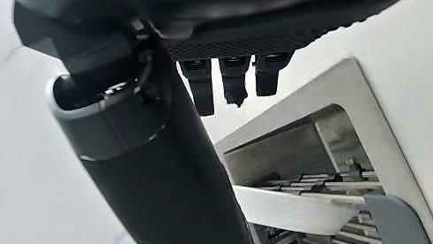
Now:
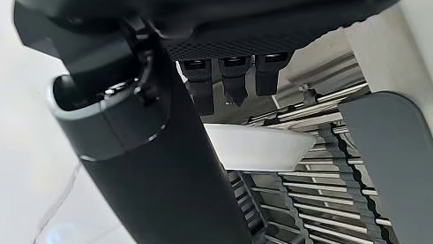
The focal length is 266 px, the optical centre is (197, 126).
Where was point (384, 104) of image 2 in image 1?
[394, 206]
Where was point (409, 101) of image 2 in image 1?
[410, 208]
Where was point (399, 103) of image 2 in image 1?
[403, 208]
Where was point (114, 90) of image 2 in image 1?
on the gripper
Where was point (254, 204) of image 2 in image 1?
out of view
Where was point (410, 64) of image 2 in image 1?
[409, 184]
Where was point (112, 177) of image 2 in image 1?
on the gripper
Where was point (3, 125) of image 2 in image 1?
hidden
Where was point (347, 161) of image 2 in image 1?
hidden
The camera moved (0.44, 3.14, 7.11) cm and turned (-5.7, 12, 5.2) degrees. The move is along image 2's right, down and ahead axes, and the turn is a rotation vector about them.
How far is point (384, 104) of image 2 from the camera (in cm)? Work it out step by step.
In image 1: (394, 206)
Lens distortion: small
With the camera's turn undone = (394, 206) rotated by (5.7, -12, -5.2) degrees = (320, 157)
Parallax in x = 320 - 384 = -64 px
Pixels from centre = 320 - 197 = 123 px
Depth = (focal length × move right - pixels from centre × move ahead) / parallax = (266 × 0.44 - 123 × 7.11) / (-64) = (117.04 - 874.53) / (-64) = -757.49 / (-64) = 11.8 cm
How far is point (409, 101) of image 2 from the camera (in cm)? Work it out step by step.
In image 1: (410, 208)
Lens distortion: small
With the camera's turn undone = (410, 208) rotated by (5.7, -12, -5.2) degrees = (332, 157)
Parallax in x = 332 - 409 = -77 px
Pixels from centre = 332 - 197 = 135 px
Depth = (focal length × move right - pixels from centre × move ahead) / parallax = (266 × 0.44 - 135 × 7.11) / (-77) = (117.04 - 959.85) / (-77) = -842.81 / (-77) = 10.9 cm
